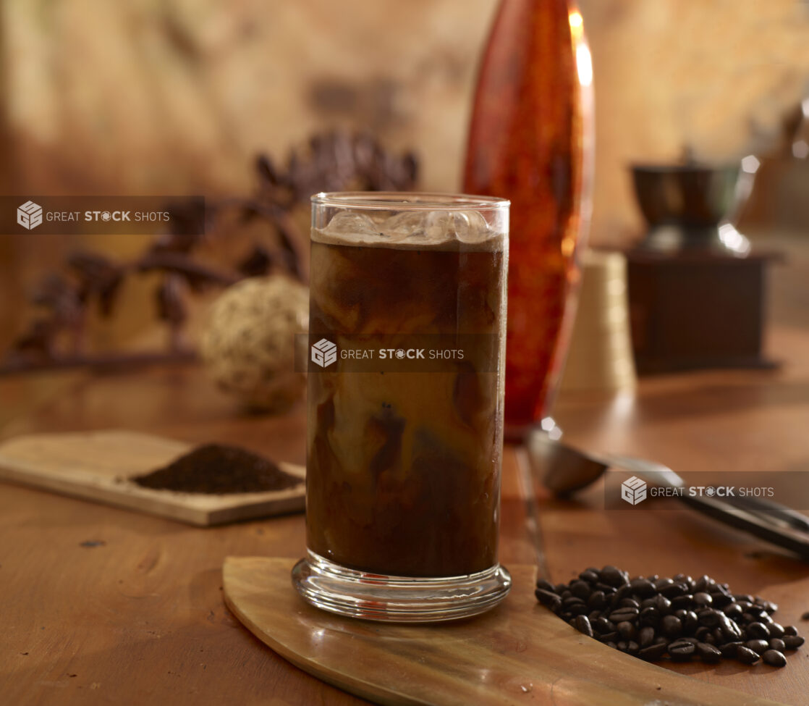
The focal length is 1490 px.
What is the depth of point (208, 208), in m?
1.00
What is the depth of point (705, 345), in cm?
108.4
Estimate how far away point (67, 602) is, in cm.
56.1
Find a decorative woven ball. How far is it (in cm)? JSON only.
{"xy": [259, 342], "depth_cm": 84.5}
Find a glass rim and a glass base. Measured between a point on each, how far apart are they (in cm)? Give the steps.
Glass rim: pixel (409, 200), depth ≈ 55.4 cm
Glass base: pixel (397, 591), depth ≈ 53.9 cm
Offset in the image plane ≈ 14.3 cm
Depth offset = 55.4 - 53.9 = 1.5 cm
Total distance = √(offset in the image plane² + depth offset²) = √(14.3² + 1.5²) = 14.4 cm
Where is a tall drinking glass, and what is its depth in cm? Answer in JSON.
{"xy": [406, 406], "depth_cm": 53.6}
